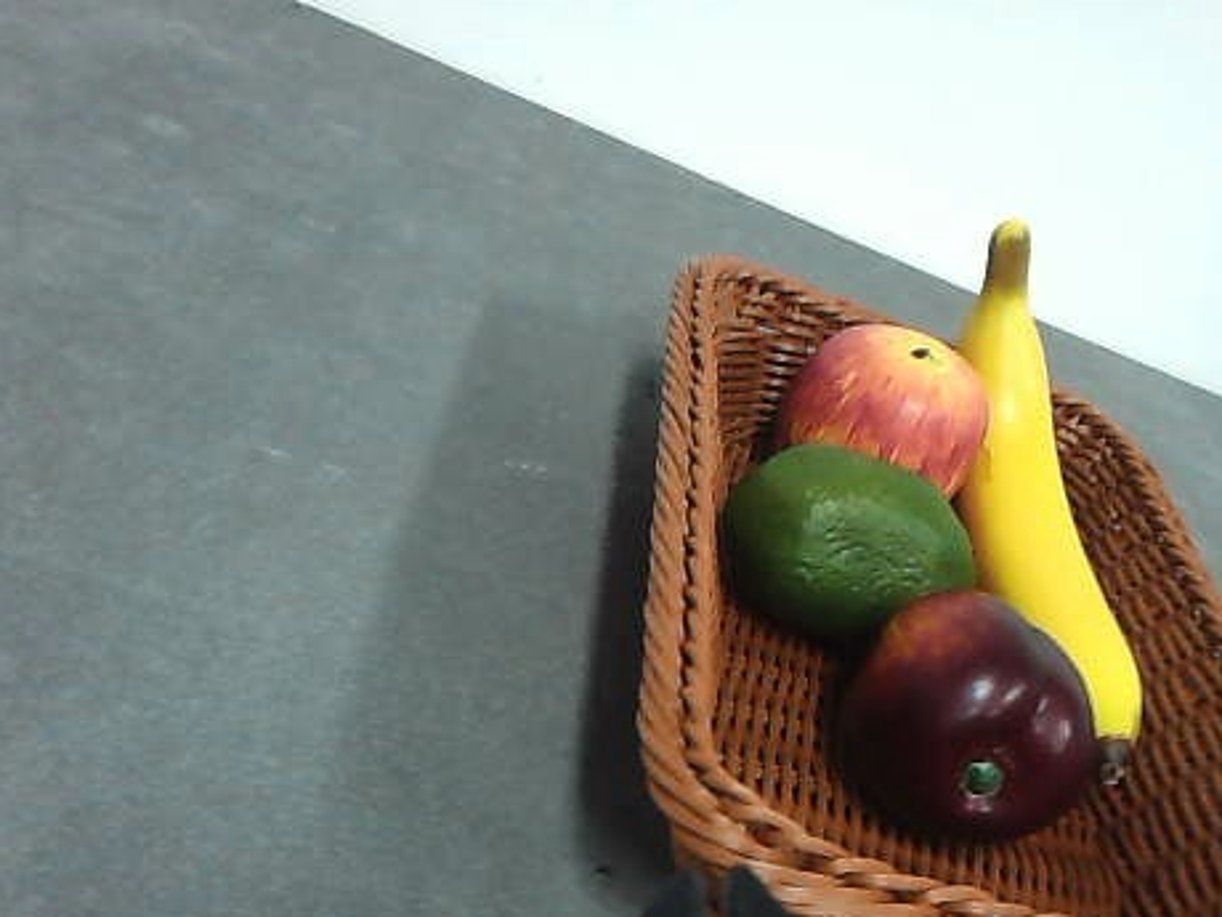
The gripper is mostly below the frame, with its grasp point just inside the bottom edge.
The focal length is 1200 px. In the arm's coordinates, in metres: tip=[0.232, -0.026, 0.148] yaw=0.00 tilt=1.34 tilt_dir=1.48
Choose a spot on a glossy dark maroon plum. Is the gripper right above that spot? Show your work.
Glossy dark maroon plum: at (968, 718)
Spot straight below the gripper: below the picture
Gap right in the picture ≈ 0.091 m
Gap up in the picture ≈ 0.144 m
Picture right, in the arm's axes = (cos(yaw), sin(yaw)) = (cos(0.00), sin(0.00)) = (1.000, 0.000)
Picture up, in the arm's axes = (-sin(yaw), cos(yaw)) = (0.000, 1.000)
Move = gap right × picture right + gap up × picture up = 0.091 × (1.000, 0.000) + 0.144 × (0.000, 1.000) = (0.091, 0.144) m
Target = tip + move = (0.232, -0.026) + (0.091, 0.144) = (0.323, 0.118) m
Length of the move = √(0.091² + 0.144²) = 0.170 m
Lined up (within 0.02 m)? 0.170 ≥ 0.02, so no
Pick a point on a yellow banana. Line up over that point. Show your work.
Yellow banana: at (1034, 509)
Spot straight below the gripper: below the picture
Gap right in the picture ≈ 0.140 m
Gap up in the picture ≈ 0.275 m
Picture right, in the arm's axes = (cos(yaw), sin(yaw)) = (cos(0.00), sin(0.00)) = (1.000, 0.000)
Picture up, in the arm's axes = (-sin(yaw), cos(yaw)) = (0.000, 1.000)
Move = gap right × picture right + gap up × picture up = 0.140 × (1.000, 0.000) + 0.275 × (0.000, 1.000) = (0.140, 0.275) m
Target = tip + move = (0.232, -0.026) + (0.140, 0.275) = (0.372, 0.249) m
Length of the move = √(0.140² + 0.275²) = 0.309 m
Lined up before the move (within 0.02 m)? 0.309 ≥ 0.02, so no
